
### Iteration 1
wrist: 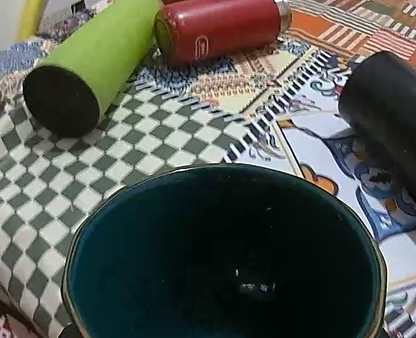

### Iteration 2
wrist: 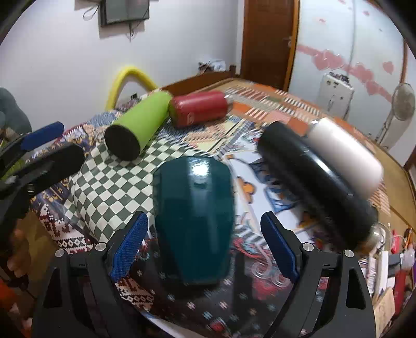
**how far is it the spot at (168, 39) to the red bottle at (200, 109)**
around 147.7 centimetres

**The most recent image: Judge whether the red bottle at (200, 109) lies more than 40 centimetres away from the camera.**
no

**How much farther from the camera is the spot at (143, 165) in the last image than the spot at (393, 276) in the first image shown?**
6.9 centimetres

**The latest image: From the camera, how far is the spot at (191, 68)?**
around 159.6 centimetres

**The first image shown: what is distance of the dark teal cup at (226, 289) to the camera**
around 11.3 centimetres

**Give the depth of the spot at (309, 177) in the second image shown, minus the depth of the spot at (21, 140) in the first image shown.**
-10.1 centimetres

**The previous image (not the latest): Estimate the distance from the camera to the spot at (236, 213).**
around 10.1 centimetres

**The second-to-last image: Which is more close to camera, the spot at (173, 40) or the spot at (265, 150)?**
the spot at (265, 150)

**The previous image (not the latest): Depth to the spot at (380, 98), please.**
around 18.4 centimetres

